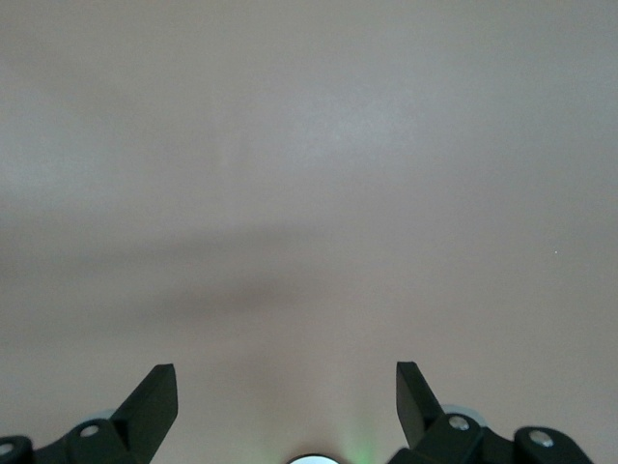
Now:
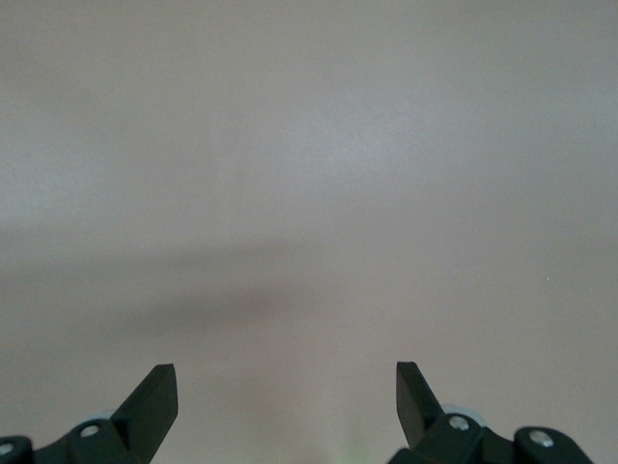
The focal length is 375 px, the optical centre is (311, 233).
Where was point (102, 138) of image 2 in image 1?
[103, 117]
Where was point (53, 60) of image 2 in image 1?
[49, 37]
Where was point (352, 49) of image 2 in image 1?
[355, 19]
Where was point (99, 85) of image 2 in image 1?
[98, 63]
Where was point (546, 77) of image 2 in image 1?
[555, 44]
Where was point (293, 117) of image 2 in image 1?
[295, 91]
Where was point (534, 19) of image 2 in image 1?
out of view
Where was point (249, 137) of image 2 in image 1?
[251, 113]
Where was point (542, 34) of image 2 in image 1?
out of view
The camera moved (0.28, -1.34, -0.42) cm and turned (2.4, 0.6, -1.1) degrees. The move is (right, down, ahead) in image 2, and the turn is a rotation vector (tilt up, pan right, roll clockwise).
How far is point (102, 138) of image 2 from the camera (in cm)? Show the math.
In image 1: (103, 117)
Lens distortion: small
Without the rotation = (103, 117) rotated by (-2.4, -0.6, 1.1) degrees = (103, 129)
Shift in y = 129 − 138 = -9 px, too small to triangulate
Depth ≈ 61.4 cm
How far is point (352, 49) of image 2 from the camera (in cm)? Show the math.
In image 1: (355, 19)
Lens distortion: small
Without the rotation = (355, 19) rotated by (-2.4, -0.6, 1.1) degrees = (354, 40)
Shift in y = 40 − 49 = -9 px, too small to triangulate
Depth ≈ 60.4 cm
